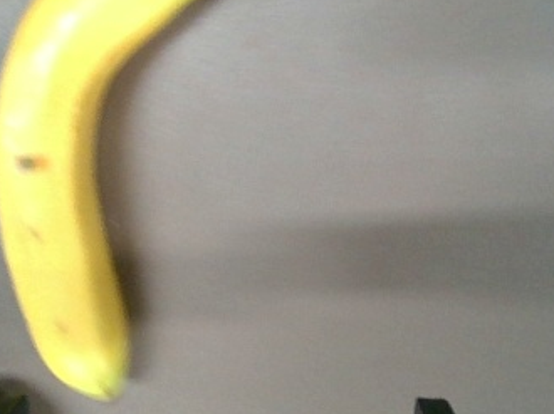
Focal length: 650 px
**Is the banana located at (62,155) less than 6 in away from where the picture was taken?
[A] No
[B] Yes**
A

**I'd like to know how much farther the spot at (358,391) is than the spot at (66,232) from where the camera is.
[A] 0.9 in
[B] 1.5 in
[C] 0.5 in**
B

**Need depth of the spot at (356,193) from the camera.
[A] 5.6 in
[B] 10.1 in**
B

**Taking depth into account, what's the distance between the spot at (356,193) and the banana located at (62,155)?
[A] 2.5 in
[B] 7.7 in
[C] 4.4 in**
C

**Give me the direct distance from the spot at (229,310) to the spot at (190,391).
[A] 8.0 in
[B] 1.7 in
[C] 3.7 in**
B

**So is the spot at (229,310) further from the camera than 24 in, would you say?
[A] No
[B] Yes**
A

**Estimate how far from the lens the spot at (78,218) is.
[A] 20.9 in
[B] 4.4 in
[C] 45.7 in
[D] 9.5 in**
D

